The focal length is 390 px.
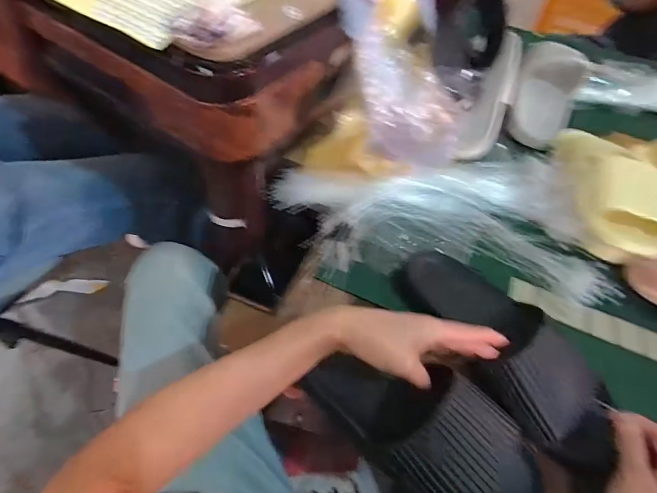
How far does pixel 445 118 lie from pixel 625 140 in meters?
0.44

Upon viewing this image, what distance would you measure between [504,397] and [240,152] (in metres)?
0.36

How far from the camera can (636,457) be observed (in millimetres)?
359

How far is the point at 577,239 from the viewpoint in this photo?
1.860 ft

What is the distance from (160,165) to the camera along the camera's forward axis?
2.195 ft

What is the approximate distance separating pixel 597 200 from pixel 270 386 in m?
0.49

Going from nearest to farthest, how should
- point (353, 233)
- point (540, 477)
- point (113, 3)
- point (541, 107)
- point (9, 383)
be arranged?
point (113, 3) < point (540, 477) < point (353, 233) < point (541, 107) < point (9, 383)

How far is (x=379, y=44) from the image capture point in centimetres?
39.0

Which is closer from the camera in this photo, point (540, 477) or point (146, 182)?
point (540, 477)

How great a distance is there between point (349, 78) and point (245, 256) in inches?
10.44

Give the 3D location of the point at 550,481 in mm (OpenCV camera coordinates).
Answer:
(208, 222, 388)

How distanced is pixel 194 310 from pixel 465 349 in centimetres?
30.6

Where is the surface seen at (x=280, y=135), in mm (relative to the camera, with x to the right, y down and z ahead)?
(-52, -118, 409)

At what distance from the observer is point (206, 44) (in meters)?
0.29

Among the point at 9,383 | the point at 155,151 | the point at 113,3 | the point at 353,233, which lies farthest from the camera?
the point at 9,383

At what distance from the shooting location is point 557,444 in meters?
0.39

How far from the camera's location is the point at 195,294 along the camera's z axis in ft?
1.57

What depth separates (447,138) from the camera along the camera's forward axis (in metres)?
0.48

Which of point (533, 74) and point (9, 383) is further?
point (9, 383)

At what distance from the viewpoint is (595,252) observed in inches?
21.82

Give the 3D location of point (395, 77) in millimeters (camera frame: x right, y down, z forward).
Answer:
(66, -170, 397)

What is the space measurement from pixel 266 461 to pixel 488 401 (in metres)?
0.28

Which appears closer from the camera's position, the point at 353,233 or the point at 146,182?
the point at 353,233
